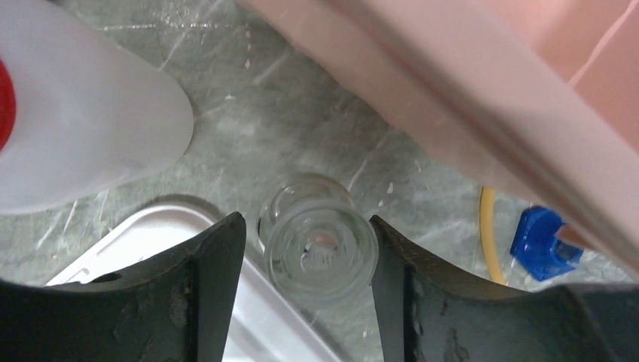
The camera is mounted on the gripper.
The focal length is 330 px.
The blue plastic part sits 8.5 inches from the camera.
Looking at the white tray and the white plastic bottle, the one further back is the white tray.
